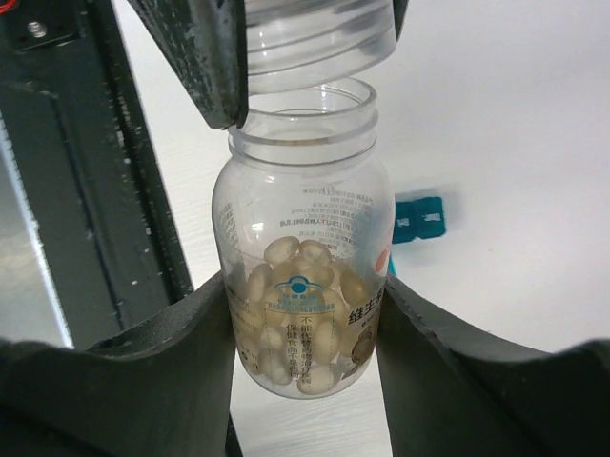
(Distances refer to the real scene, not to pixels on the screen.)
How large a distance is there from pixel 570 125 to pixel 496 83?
87mm

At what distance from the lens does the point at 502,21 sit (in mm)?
365

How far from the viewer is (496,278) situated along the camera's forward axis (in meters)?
0.388

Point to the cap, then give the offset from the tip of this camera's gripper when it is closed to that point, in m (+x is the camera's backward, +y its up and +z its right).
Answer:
[319, 43], offset (0.077, 0.054, 0.003)

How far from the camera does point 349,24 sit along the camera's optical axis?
73 millimetres

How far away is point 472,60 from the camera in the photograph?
36.9 centimetres

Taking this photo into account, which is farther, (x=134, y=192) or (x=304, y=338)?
(x=134, y=192)

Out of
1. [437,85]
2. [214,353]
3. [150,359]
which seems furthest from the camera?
[437,85]

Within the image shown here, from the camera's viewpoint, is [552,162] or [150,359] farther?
[552,162]

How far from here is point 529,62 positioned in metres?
0.368

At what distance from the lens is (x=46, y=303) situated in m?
0.404

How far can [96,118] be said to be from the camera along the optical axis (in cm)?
38.3

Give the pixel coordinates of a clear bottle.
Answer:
[305,228]

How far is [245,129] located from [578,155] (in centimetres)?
41.5

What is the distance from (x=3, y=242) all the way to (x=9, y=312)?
7.8 cm

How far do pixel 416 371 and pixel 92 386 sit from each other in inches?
2.59

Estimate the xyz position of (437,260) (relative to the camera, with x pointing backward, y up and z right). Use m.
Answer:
(-0.388, -0.031, 0.133)

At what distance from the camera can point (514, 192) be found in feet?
1.245

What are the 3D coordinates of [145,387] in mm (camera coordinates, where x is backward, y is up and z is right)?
(-61, -26, -27)
